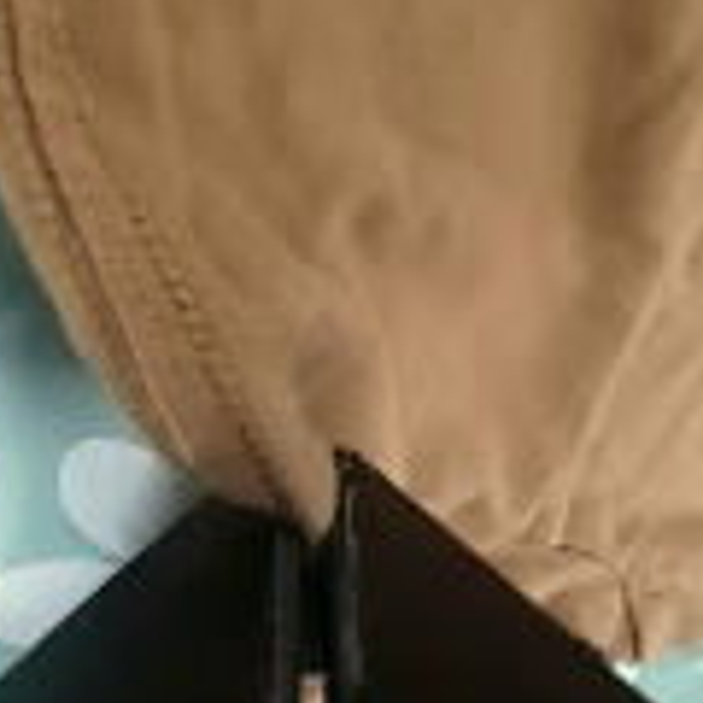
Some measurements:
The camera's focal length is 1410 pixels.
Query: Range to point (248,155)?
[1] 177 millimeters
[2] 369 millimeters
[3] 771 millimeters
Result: 1
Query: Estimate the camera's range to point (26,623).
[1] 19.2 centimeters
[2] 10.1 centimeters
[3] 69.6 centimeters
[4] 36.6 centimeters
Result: 1
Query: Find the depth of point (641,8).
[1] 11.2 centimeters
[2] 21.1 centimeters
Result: 2
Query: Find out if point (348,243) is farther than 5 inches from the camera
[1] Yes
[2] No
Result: 1
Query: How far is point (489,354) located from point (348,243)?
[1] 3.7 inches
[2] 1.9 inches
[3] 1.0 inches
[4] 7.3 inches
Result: 2
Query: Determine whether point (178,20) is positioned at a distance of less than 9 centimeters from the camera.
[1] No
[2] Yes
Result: 1
